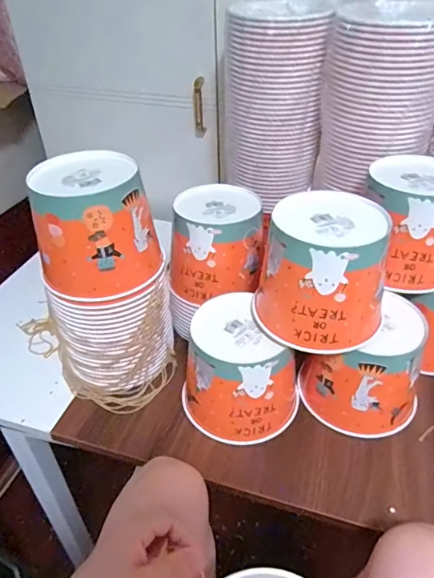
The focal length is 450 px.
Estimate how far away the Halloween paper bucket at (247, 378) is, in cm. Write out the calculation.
Edge pixels: (240, 293), (240, 446)
Actual size: about 19.9 cm
Apparent size = 446 - 293 = 153 px
Distance = focal length * actual size / apparent size = 450 * 19.9 / 153 = 58.5 cm
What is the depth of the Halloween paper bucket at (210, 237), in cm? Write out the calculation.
Edge pixels: (198, 186), (198, 306)
Actual size: about 18.0 cm
Apparent size = 306 - 186 = 120 px
Distance = focal length * actual size / apparent size = 450 * 18.0 / 120 = 67.5 cm
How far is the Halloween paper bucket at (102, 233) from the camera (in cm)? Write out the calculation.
Edge pixels: (79, 151), (108, 297)
Actual size: about 18.5 cm
Apparent size = sqrt((108 - 79)^2 + (297 - 151)^2) = 149 px
Distance = focal length * actual size / apparent size = 450 * 18.5 / 149 = 55.9 cm
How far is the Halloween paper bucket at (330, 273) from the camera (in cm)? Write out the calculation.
Edge pixels: (323, 190), (323, 354)
Actual size: about 19.4 cm
Apparent size = 354 - 190 = 164 px
Distance = focal length * actual size / apparent size = 450 * 19.4 / 164 = 53.2 cm
